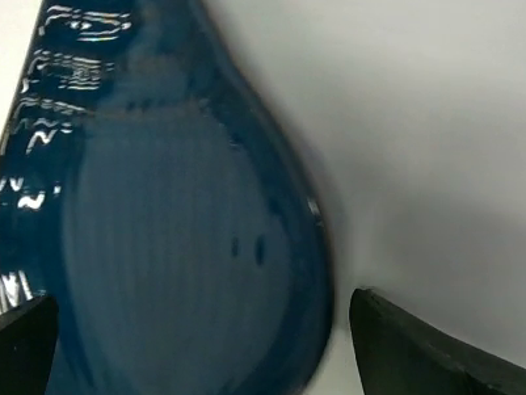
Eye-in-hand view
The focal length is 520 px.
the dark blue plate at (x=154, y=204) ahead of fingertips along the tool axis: 2.8 centimetres
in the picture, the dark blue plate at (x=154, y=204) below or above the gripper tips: above
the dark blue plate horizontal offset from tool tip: left: 1.5 centimetres
